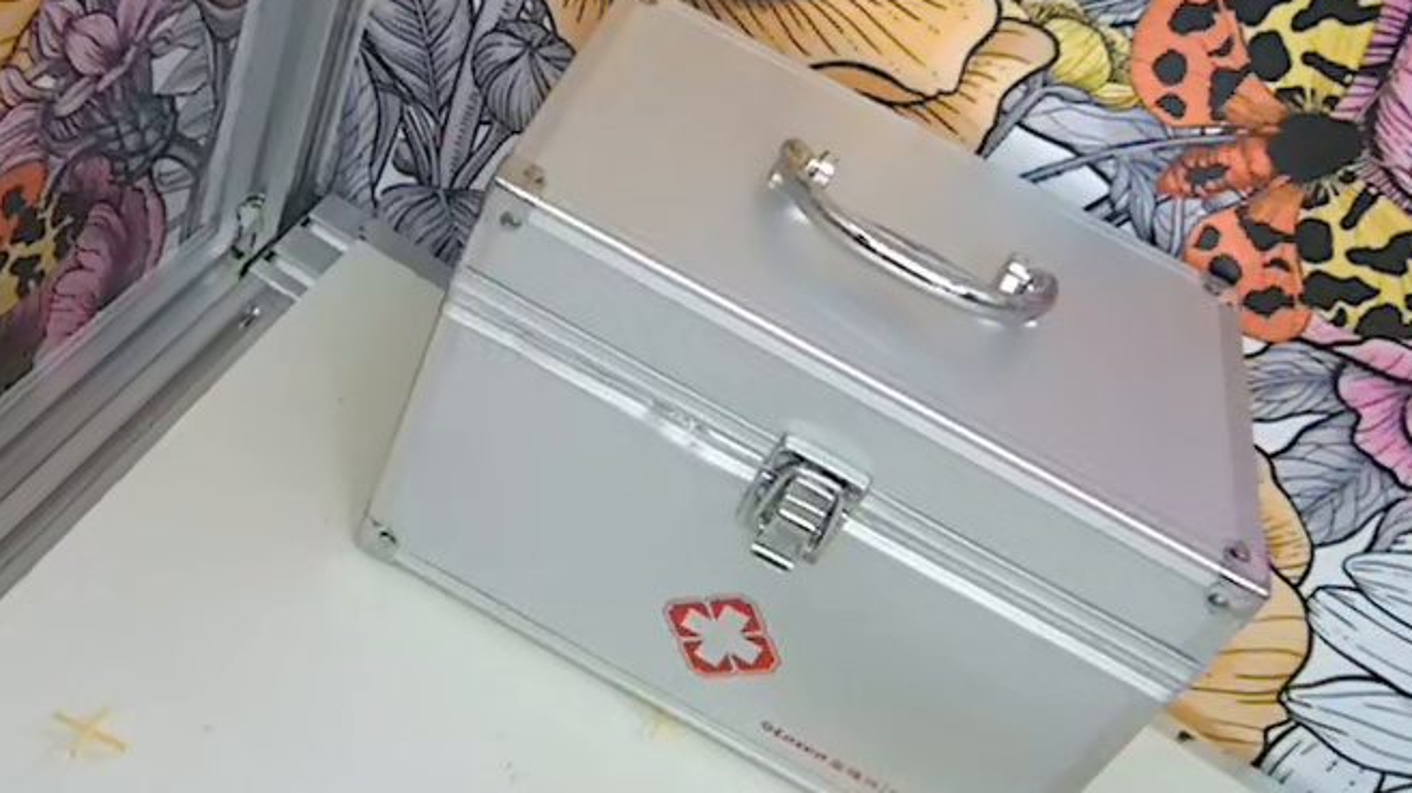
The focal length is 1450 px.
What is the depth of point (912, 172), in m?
0.510
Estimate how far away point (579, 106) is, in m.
0.468
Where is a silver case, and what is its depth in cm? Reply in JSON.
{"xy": [667, 340], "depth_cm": 43.2}
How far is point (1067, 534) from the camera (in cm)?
42.1
